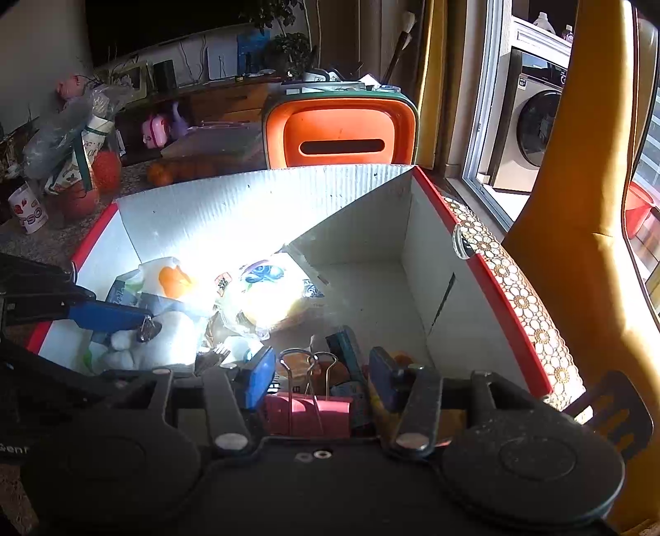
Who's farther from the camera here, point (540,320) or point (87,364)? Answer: Point (540,320).
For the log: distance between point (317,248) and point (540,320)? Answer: 24.0 centimetres.
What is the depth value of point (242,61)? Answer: 146.1 centimetres.
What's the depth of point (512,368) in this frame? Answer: 12.3 centimetres.
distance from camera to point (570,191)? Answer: 34.5 centimetres.
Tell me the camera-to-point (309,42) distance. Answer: 130.3 centimetres.
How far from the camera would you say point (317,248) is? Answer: 29.5 centimetres.
